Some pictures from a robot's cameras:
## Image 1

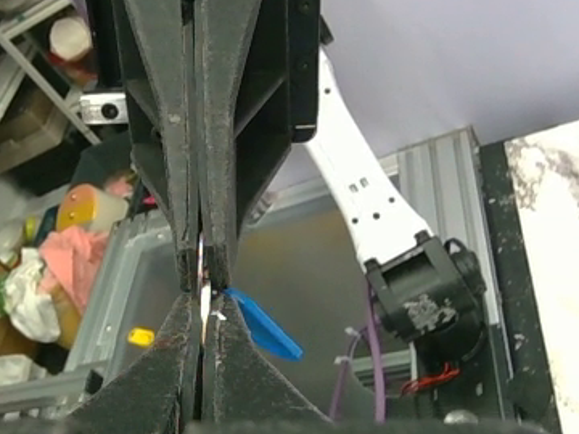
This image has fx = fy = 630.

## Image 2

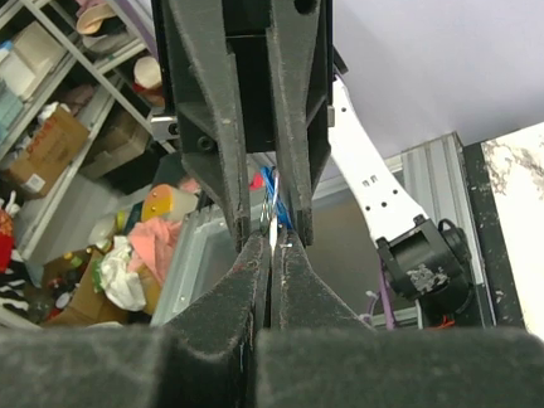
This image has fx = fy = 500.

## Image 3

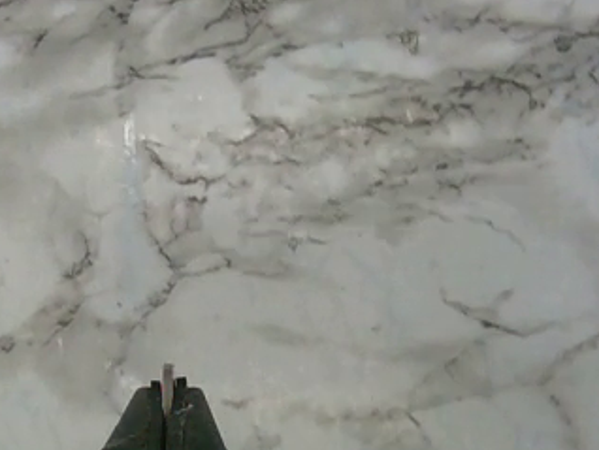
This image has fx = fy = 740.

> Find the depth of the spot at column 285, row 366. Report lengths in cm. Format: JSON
{"answer_cm": 24.9}
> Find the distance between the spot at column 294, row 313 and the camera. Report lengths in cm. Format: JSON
{"answer_cm": 24.7}
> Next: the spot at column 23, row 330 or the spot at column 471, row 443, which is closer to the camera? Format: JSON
{"answer": "spot at column 471, row 443"}
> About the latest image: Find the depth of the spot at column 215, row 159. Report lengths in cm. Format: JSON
{"answer_cm": 25.2}
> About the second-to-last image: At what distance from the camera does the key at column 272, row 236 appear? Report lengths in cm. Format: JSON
{"answer_cm": 14.1}
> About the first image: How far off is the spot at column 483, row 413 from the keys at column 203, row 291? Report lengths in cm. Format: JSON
{"answer_cm": 48.3}
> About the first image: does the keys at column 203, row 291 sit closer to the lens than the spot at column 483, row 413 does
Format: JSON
{"answer": true}
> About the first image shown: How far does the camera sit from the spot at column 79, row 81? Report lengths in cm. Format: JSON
{"answer_cm": 250.2}
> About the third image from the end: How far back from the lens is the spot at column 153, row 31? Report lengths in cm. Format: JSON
{"answer_cm": 15.3}
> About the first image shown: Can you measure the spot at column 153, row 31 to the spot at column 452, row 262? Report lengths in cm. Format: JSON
{"answer_cm": 40.4}
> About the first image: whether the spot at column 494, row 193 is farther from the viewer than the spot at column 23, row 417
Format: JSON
{"answer": false}
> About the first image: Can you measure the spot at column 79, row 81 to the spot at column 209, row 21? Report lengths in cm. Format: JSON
{"answer_cm": 254.3}
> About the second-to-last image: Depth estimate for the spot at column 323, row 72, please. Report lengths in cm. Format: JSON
{"answer_cm": 19.1}
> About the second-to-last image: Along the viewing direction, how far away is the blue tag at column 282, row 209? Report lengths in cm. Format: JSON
{"answer_cm": 14.8}
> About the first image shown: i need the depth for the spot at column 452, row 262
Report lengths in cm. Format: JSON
{"answer_cm": 51.3}
